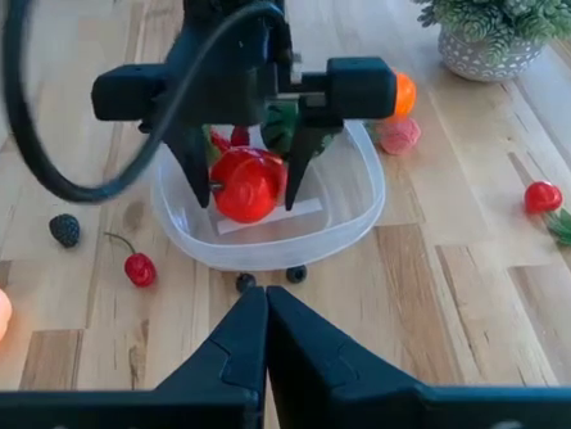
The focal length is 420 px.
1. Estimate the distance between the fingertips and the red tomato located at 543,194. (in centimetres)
32.5 cm
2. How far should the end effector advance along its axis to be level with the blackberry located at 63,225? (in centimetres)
22.5 cm
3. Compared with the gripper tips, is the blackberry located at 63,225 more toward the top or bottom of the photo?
top
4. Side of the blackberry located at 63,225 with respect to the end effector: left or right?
left
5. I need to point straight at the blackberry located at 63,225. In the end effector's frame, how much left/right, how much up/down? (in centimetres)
left 14.8 cm, then down 5.8 cm
